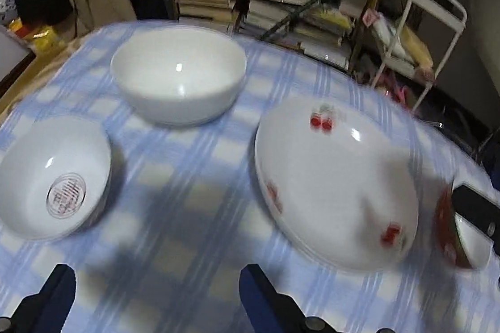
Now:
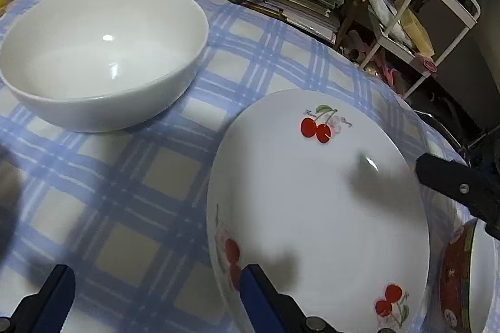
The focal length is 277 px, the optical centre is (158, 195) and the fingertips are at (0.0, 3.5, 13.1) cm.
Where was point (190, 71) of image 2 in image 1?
[235, 90]
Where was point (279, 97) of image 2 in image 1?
[293, 102]
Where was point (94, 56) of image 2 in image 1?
[167, 79]
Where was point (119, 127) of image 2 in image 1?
[192, 122]
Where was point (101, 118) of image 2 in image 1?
[180, 115]
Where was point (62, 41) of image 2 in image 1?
[143, 67]
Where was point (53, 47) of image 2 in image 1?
[138, 71]
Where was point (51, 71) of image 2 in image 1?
[140, 87]
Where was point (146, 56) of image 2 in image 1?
[203, 80]
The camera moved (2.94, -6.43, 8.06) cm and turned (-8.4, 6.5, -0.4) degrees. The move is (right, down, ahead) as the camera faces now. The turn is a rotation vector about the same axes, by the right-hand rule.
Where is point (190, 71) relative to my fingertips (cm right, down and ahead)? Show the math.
Same point in image 1: (235, 90)
Lens distortion: too large to triangulate
Depth ≈ 13.7 cm
Right of the camera ≈ 1.7 cm
Down from the camera ≈ -6.7 cm
From the fingertips = (right, down, depth) - fingertips = (1.7, -6.7, 13.7) - (0.0, 3.5, 13.1) = (1.7, -10.2, 0.6) cm
Between the fingers? no
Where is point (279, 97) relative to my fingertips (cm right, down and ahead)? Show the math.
Same point in image 1: (293, 102)
Lens distortion: too large to triangulate
Depth ≈ 15.9 cm
Right of the camera ≈ 7.8 cm
Down from the camera ≈ -6.3 cm
From the fingertips = (right, down, depth) - fingertips = (7.8, -6.3, 15.9) - (0.0, 3.5, 13.1) = (7.8, -9.8, 2.8) cm
Between the fingers? no
